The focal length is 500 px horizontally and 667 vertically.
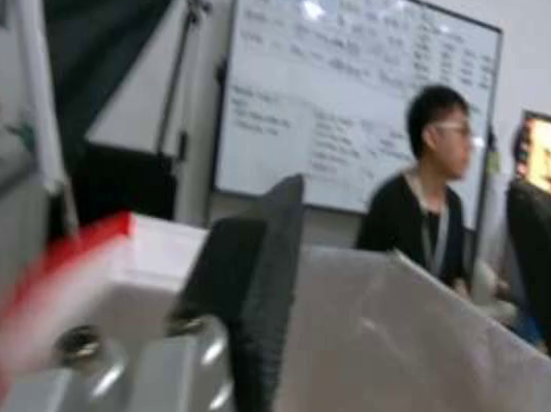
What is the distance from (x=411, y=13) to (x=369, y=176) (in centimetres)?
69.7

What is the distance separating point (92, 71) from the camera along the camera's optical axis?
113.9cm

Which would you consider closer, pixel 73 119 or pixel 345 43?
pixel 73 119

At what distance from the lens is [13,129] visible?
235.3 cm

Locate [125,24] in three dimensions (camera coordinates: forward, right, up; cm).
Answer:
(117.9, -32.3, 30.3)

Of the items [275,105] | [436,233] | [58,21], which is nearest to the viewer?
[58,21]

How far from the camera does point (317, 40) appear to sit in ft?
8.273

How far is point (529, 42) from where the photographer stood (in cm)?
283.7

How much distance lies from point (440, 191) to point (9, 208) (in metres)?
1.540

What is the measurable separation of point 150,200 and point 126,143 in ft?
0.860

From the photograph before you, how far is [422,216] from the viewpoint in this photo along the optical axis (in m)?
1.697

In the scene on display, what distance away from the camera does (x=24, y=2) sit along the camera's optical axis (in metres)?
1.030

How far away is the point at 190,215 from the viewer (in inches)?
102.66

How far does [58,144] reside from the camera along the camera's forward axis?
109.7 cm

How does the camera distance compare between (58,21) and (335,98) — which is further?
(335,98)

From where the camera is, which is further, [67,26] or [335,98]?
[335,98]

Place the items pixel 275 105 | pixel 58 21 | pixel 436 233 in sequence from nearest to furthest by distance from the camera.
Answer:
pixel 58 21
pixel 436 233
pixel 275 105

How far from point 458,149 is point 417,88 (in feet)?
3.460

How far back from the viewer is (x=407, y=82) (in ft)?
8.688

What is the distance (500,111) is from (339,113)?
105.7cm

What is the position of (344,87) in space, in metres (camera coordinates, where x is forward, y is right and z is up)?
(2.575, 0.365, 0.462)

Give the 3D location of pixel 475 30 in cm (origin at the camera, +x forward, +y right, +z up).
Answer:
(270.6, 113.6, 75.4)

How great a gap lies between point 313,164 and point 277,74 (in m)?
0.384
